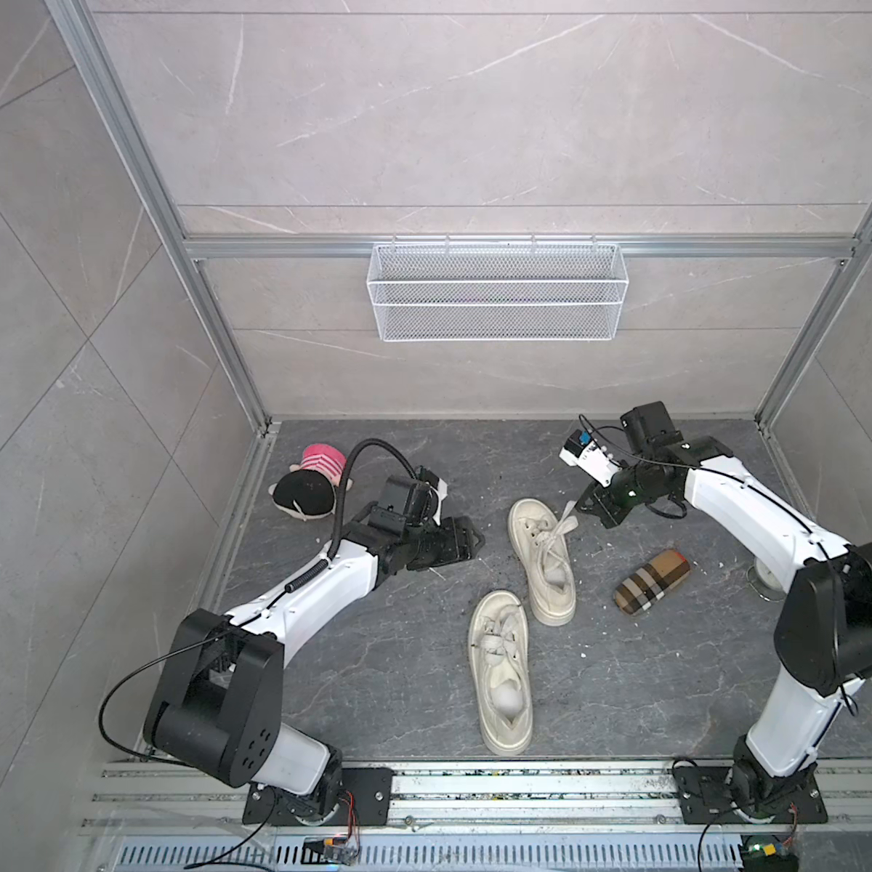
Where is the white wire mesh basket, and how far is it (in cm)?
(409, 301), 95.6 cm
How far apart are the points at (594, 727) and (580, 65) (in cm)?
96.2
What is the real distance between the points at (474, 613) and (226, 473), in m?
0.642
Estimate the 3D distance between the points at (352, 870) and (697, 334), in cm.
108.9
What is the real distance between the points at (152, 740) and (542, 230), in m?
0.890
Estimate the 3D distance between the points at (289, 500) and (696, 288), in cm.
87.5
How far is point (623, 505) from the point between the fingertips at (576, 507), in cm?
11.3
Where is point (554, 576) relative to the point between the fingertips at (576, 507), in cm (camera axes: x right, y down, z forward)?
-3.3, 12.3, 2.9
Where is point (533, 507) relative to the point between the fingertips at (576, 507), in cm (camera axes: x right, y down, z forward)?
-6.1, 1.1, 13.4
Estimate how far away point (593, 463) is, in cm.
81.0
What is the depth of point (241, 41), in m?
0.722
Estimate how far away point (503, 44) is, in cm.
72.0
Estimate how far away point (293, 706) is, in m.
0.835
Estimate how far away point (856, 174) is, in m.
0.862
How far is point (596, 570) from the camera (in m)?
0.992
